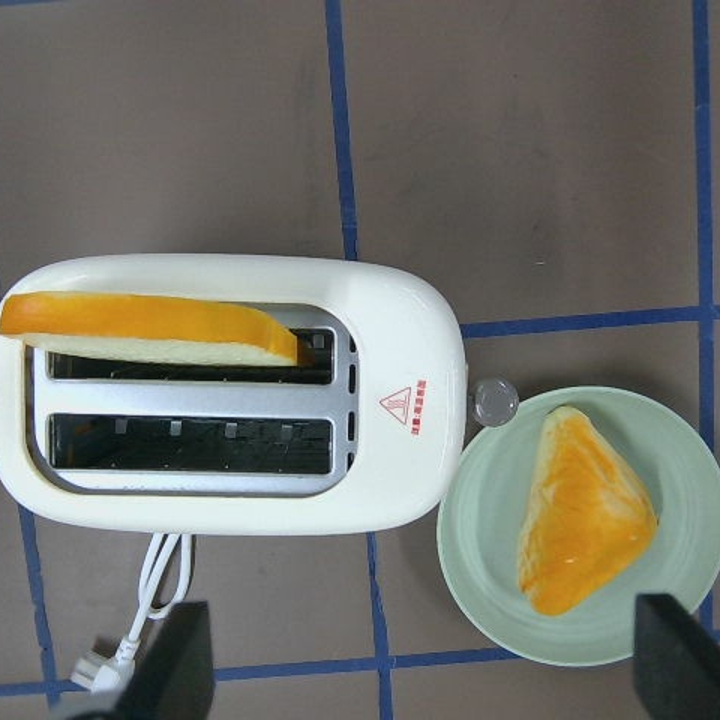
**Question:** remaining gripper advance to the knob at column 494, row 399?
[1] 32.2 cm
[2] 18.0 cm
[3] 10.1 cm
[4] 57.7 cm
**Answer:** 2

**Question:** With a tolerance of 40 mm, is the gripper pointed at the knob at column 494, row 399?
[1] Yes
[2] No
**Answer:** 2

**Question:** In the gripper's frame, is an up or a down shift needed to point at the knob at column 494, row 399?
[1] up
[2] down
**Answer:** 1

